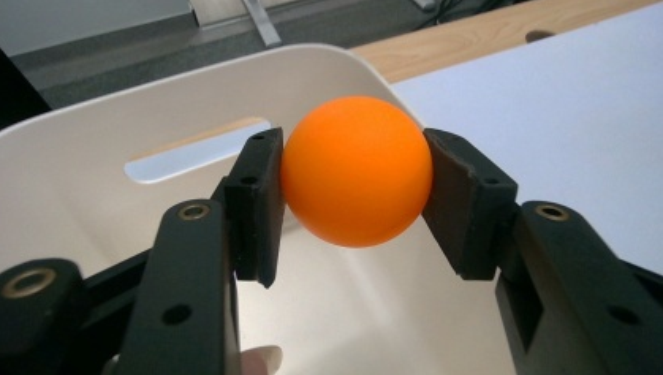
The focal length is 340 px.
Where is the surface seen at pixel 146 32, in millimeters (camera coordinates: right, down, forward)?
(-839, -702, 1539)

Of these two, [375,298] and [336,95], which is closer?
[336,95]

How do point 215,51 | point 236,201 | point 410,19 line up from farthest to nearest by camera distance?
1. point 410,19
2. point 215,51
3. point 236,201

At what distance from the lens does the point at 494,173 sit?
0.272 ft

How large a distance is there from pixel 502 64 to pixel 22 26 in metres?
1.807

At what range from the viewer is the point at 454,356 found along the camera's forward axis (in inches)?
8.37

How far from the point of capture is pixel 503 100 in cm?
36.3

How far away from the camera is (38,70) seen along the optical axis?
1.423 meters

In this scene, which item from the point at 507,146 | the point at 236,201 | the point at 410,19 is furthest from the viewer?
the point at 410,19

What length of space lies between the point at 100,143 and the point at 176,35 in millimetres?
1674

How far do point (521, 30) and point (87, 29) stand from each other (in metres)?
1.689

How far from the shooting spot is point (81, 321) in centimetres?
6.1

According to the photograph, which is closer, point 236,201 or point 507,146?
point 236,201

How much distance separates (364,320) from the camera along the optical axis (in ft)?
0.788

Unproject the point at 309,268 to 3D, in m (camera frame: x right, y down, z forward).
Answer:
(-0.017, 0.061, 0.260)

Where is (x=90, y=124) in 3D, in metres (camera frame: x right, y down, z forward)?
(-0.113, -0.030, 0.160)

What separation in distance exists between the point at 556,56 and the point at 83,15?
1.722m

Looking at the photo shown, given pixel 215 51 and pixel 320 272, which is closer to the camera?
pixel 320 272

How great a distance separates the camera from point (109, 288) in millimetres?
71

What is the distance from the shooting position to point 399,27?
5.360 feet

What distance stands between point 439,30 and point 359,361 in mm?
432

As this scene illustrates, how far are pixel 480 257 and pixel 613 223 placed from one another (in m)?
0.277

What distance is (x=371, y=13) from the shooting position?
1702mm
